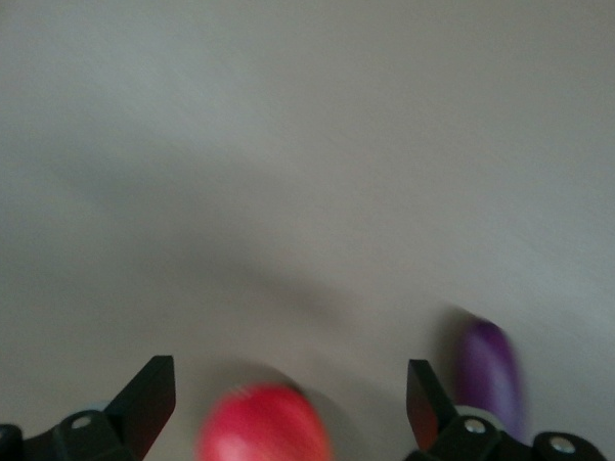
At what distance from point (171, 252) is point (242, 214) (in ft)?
0.186

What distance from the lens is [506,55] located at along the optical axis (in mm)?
244

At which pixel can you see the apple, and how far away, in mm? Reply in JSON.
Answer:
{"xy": [265, 430], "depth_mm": 205}

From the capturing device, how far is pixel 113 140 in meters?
0.278

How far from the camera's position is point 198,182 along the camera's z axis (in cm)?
27.1

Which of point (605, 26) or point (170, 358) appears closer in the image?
point (170, 358)

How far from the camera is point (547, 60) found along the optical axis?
0.241 meters

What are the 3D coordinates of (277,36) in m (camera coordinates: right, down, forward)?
(-0.020, -0.128, 0.262)

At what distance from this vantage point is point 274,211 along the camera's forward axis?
26.5 centimetres

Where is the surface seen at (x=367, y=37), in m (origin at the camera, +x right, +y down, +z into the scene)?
(0.039, -0.125, 0.254)

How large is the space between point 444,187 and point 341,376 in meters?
0.141

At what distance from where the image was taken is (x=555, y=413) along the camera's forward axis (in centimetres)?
24.8

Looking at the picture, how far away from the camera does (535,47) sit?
0.242 m

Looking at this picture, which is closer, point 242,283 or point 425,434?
point 425,434

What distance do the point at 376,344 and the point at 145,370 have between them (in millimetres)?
162

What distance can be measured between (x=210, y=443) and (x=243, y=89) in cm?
21.6

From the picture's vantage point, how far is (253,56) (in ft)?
0.866

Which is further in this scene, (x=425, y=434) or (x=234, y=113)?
(x=234, y=113)
